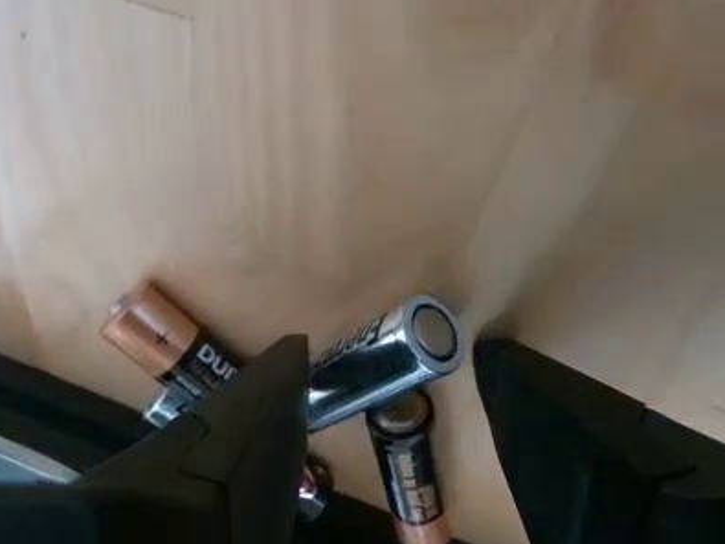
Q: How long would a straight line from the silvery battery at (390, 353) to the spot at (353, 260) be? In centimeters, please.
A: 1.7
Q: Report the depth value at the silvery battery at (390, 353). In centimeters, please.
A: 10.0
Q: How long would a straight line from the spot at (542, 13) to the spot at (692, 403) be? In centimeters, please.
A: 6.9
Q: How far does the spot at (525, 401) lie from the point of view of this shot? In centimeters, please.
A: 9.0
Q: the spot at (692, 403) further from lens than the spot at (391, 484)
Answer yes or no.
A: No.
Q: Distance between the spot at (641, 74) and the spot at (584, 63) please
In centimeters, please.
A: 0.6
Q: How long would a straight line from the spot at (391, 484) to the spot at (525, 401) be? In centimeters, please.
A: 4.8
